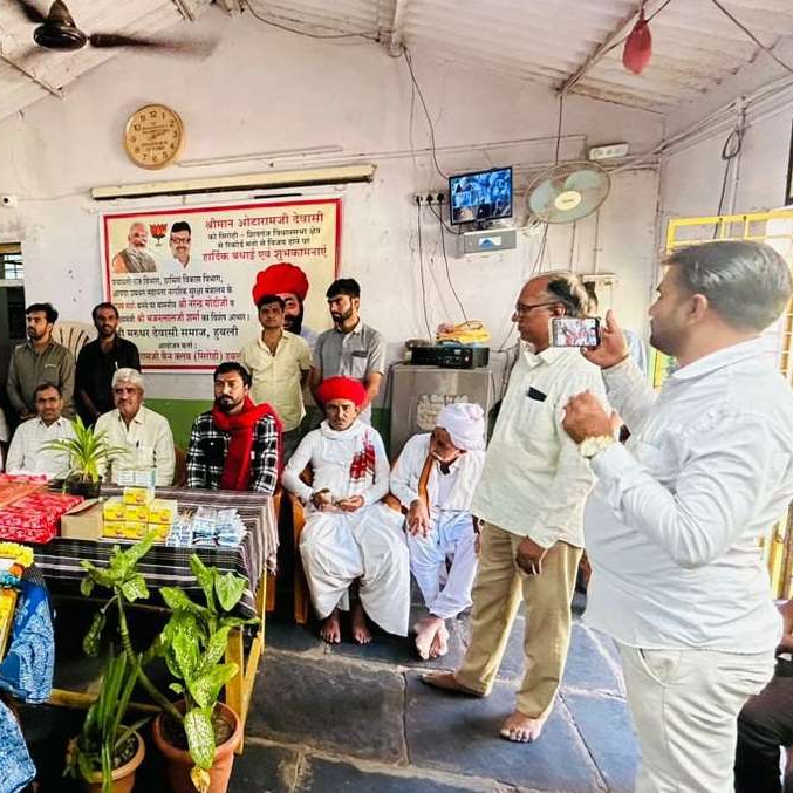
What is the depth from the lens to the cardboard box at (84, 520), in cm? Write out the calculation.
Edges: (60, 520), (103, 520)
True size across the line of sight ≈ 14.8 cm
Size in pixels = 103 - 60 = 43 px
Focal length ≈ 520 px
Depth = focal length × true size / size in pixels = 520 × 14.8 / 43 = 179.0 cm
